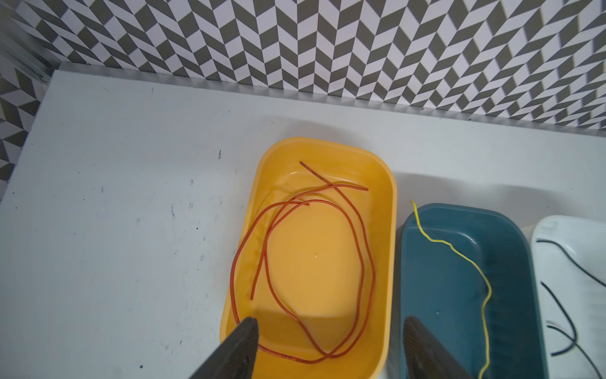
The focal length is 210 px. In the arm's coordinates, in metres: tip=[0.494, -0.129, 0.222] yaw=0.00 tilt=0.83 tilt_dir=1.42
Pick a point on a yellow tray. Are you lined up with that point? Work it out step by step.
Yellow tray: at (312, 253)
Going straight down, the gripper lands at: (297, 302)
Gap right in the picture ~ 0.019 m
Gap up in the picture ~ 0.060 m
Picture right, in the arm's axes = (cos(yaw), sin(yaw)) = (cos(0.00), sin(0.00)) = (1.000, 0.000)
Picture up, in the arm's axes = (-sin(yaw), cos(yaw)) = (0.000, 1.000)
Move = gap right * picture right + gap up * picture up = 0.019 * (1.000, 0.000) + 0.060 * (0.000, 1.000) = (0.019, 0.060) m
Target = tip + move = (0.494, -0.129) + (0.019, 0.060) = (0.513, -0.069) m
Length of the move = sqrt(0.019**2 + 0.060**2) = 0.063 m
Lined up (within 0.02 m)? 0.063 >= 0.02, so no
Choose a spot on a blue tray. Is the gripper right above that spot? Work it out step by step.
Blue tray: at (440, 294)
Going straight down, the gripper lands at: (297, 302)
Gap right in the picture ~ 0.202 m
Gap up in the picture ~ 0.010 m
Picture right, in the arm's axes = (cos(yaw), sin(yaw)) = (cos(0.00), sin(0.00)) = (1.000, 0.000)
Picture up, in the arm's axes = (-sin(yaw), cos(yaw)) = (0.000, 1.000)
Move = gap right * picture right + gap up * picture up = 0.202 * (1.000, 0.000) + 0.010 * (0.000, 1.000) = (0.202, 0.010) m
Target = tip + move = (0.494, -0.129) + (0.202, 0.010) = (0.696, -0.119) m
Length of the move = sqrt(0.202**2 + 0.010**2) = 0.202 m
Lined up (within 0.02 m)? 0.202 >= 0.02, so no
